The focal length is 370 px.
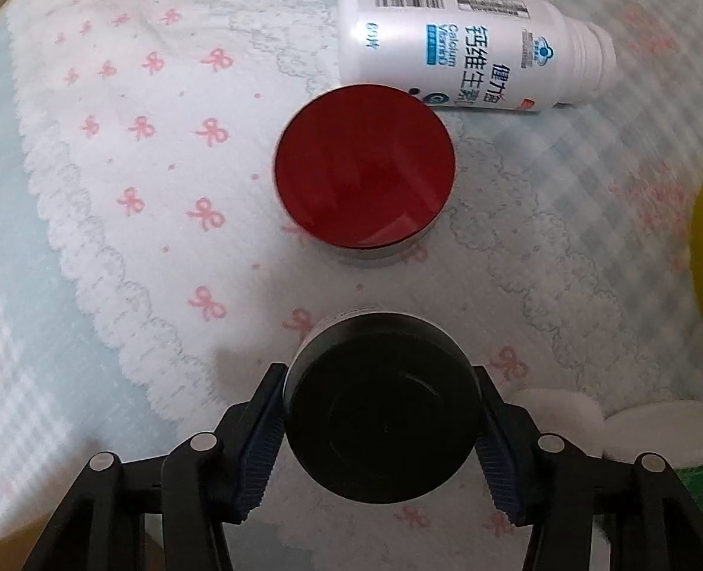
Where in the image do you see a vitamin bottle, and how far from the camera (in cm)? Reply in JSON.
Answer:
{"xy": [461, 57], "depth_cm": 10.1}

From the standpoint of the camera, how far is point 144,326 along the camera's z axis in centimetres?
14.0

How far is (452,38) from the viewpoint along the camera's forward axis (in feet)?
0.317

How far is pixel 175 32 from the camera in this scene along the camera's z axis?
0.147 meters

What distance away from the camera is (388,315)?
0.087 m

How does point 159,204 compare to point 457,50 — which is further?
point 159,204

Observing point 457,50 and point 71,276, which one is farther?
point 71,276

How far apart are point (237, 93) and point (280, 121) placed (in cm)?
2.8

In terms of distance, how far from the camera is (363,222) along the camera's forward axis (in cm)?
10.4

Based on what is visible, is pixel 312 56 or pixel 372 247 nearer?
pixel 372 247

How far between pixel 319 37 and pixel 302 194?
0.093m

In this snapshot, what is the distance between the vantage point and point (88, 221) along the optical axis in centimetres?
14.5

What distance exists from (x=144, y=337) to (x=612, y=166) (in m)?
0.218

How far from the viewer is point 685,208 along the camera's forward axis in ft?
0.391

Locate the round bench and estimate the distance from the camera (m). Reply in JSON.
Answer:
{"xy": [81, 248], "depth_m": 0.145}

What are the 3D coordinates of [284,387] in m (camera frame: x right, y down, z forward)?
(-0.017, 0.025, 0.088)

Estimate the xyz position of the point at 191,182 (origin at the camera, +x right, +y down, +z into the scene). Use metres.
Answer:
(-0.068, -0.043, 0.141)

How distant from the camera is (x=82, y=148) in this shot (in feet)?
0.486

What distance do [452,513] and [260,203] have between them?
148 mm
